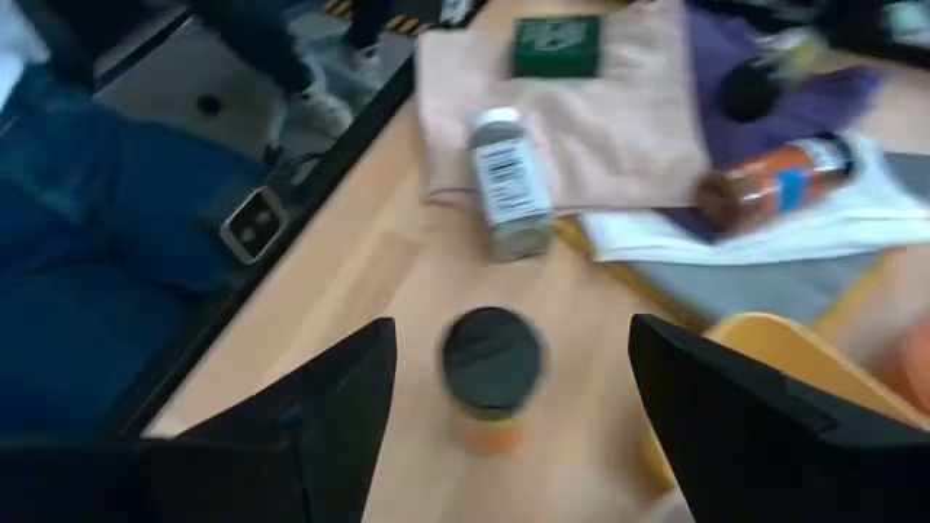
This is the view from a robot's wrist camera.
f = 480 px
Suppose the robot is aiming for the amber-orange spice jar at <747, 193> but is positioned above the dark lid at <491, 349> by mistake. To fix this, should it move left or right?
Right
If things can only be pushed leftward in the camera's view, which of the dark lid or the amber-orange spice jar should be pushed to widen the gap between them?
The dark lid
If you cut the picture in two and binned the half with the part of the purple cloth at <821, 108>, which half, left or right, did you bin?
Right
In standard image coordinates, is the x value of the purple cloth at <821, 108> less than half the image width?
No
